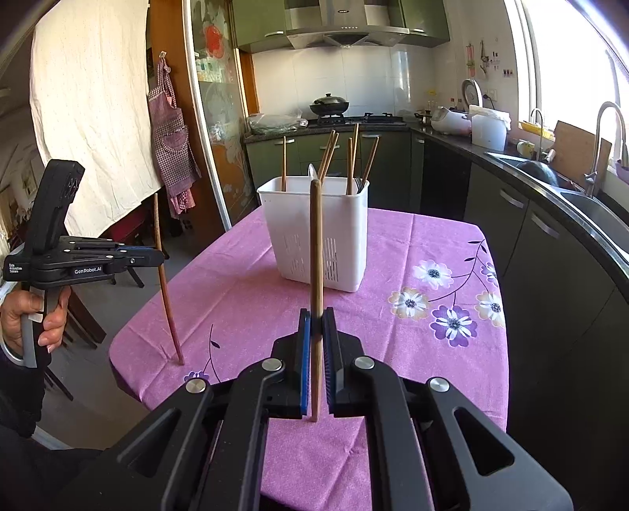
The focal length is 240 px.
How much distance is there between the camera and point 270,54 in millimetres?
1621

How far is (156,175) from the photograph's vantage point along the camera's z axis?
1157 mm

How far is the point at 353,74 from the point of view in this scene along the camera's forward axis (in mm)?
1715

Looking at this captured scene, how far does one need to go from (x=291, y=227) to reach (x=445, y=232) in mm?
346

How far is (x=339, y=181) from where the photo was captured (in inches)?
12.55

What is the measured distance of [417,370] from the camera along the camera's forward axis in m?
0.24

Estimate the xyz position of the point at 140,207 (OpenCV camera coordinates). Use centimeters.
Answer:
(-142.1, -42.6, 159.6)

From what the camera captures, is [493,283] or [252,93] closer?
[493,283]

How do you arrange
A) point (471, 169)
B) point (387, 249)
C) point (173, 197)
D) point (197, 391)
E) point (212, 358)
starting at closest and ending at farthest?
point (197, 391) < point (212, 358) < point (387, 249) < point (471, 169) < point (173, 197)

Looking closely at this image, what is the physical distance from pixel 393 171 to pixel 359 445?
188.8 cm

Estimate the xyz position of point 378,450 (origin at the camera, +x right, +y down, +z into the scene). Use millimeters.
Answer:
(16, 47, 45)

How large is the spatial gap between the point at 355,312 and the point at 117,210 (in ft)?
3.79

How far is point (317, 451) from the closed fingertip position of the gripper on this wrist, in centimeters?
16.3

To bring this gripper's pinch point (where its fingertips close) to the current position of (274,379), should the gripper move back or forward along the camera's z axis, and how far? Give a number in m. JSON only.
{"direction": "back", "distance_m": 0.053}

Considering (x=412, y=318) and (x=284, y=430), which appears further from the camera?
(x=412, y=318)

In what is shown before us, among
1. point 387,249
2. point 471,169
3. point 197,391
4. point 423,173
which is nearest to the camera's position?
point 197,391

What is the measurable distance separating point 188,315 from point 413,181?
1.81m

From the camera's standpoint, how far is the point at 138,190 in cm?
100.7

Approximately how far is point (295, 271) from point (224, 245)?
0.748 ft

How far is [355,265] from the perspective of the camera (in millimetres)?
326

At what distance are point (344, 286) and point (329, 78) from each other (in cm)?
219.6

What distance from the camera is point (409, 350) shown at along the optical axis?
26.7cm

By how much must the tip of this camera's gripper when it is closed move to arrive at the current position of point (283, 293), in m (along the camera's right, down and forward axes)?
(-0.047, 0.018, 0.248)

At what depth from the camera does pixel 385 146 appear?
1.63 meters

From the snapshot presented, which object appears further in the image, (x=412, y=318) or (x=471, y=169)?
(x=471, y=169)

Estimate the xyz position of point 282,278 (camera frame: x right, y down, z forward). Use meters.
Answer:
(-0.050, 0.032, 0.408)

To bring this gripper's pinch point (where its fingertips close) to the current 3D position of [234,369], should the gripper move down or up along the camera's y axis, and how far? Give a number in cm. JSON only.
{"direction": "down", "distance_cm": 10.2}
